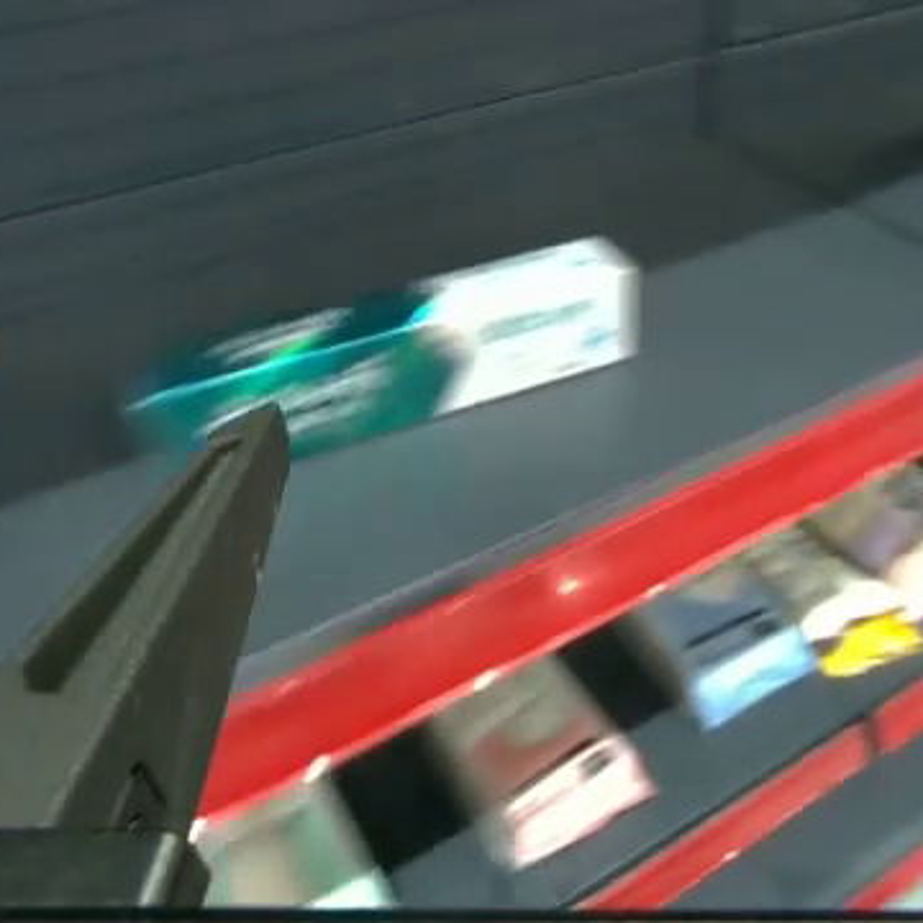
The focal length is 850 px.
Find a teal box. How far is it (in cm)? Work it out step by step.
Position in the image: (508, 324)
Opposite edges: (145, 432), (635, 289)
Size in the image = sqrt((635 - 145)^2 + (432 - 289)^2) = 510 px
True size ≈ 22.4 cm
Distance = focal length * true size / size in the image = 850 * 22.4 / 510 = 37.3 cm
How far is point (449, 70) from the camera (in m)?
0.54
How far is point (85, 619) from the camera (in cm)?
9.1
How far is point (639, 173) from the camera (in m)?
0.60
